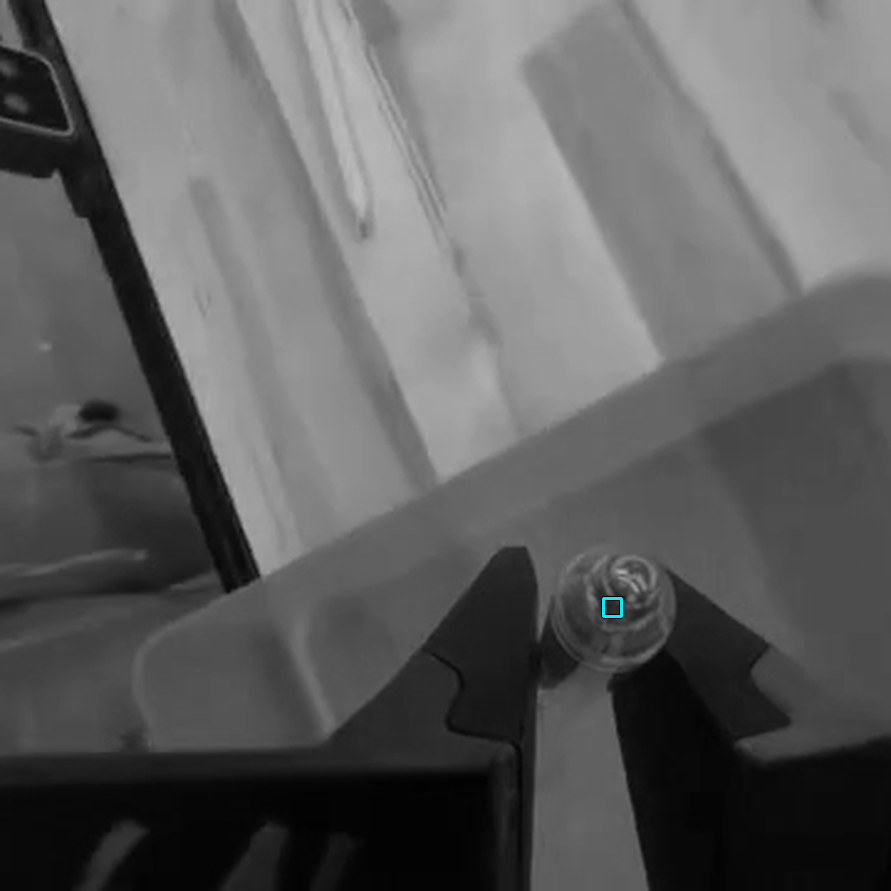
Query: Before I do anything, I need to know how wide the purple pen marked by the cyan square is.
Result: 1.3cm
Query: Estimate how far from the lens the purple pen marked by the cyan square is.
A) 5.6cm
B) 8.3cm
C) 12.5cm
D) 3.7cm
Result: B) 8.3cm
